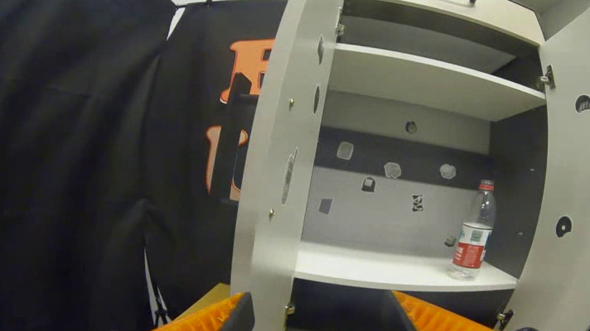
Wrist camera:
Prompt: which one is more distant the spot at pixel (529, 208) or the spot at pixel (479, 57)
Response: the spot at pixel (479, 57)

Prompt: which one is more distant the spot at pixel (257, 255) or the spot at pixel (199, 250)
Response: the spot at pixel (199, 250)

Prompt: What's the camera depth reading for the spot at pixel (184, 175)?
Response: roughly 86.9 cm

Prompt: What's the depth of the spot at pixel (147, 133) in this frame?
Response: roughly 83.0 cm

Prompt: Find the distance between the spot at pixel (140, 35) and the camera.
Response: roughly 72.1 cm

